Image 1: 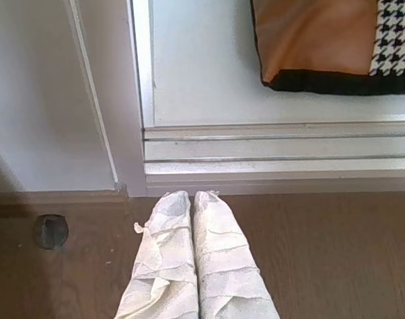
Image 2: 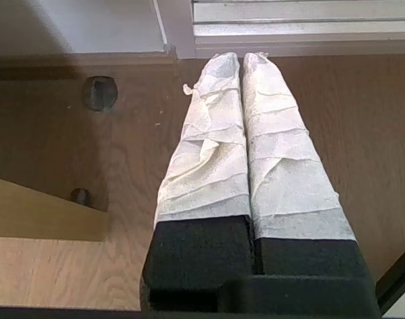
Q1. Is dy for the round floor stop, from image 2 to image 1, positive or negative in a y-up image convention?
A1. Negative

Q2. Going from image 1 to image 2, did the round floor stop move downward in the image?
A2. No

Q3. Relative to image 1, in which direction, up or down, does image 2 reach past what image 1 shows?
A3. Down

